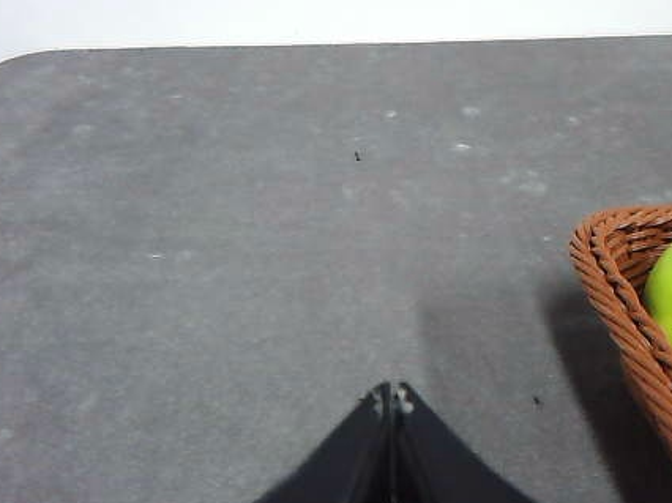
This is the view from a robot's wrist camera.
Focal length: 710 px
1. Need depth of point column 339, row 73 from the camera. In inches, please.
26.7 in
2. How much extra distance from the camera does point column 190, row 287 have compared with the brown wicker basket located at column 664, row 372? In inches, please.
6.6 in
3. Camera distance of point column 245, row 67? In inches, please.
27.6 in
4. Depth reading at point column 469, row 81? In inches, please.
25.3 in
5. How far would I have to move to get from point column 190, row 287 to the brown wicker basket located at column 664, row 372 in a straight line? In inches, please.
9.7 in
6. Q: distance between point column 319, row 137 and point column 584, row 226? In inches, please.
11.5 in
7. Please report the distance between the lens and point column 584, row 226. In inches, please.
11.6 in
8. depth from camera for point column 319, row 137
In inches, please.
21.6 in
